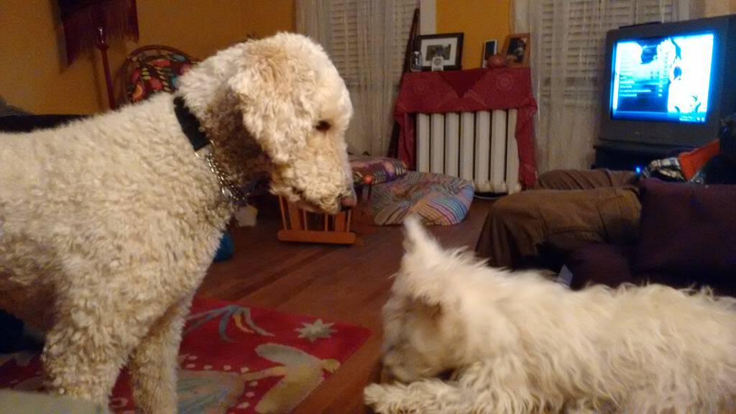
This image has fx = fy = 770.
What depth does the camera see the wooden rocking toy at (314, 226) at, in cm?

435.0 cm.

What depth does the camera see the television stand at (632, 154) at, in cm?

431.1 cm.

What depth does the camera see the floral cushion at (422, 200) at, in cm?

470.0 cm.

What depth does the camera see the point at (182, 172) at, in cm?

220.9 cm.

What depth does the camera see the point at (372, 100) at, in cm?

555.9 cm.

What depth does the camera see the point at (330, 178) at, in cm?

231.1 cm.

